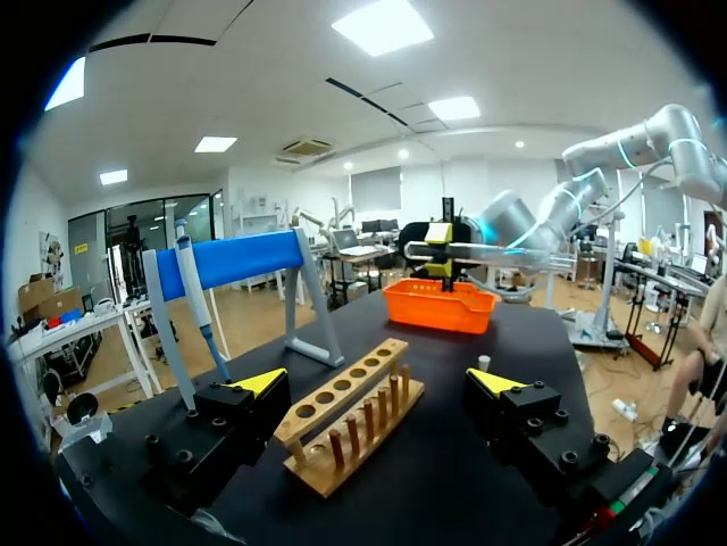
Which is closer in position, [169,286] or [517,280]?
[169,286]

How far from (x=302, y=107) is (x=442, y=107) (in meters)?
1.775

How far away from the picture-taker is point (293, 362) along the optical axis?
47.2cm

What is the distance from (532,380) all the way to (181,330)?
138.60 inches

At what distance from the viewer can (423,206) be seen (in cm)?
540.0

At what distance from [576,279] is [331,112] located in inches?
200.55

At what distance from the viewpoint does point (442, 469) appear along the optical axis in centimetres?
21.4

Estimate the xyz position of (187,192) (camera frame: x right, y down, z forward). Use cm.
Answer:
(-432.4, -212.6, 400.8)

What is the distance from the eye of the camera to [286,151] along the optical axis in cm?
379.5

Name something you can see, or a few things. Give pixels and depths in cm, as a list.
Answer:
- rack [348,421]: 22.8 cm

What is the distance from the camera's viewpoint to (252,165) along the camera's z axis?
4122mm

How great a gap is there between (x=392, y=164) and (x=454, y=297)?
539.3cm

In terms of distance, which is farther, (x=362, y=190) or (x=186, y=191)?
(x=362, y=190)

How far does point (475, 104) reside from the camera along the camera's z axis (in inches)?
89.13

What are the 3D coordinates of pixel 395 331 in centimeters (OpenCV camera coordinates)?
(5.1, 11.8, 60.4)

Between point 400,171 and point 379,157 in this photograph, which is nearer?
point 379,157

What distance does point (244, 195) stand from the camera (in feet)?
13.491

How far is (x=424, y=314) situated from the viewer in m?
0.603
